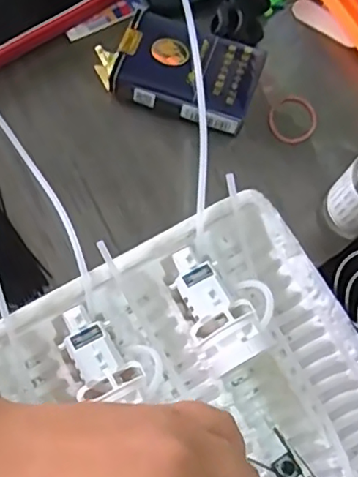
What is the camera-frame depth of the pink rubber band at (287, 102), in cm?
37.0
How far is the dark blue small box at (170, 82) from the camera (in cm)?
36.0
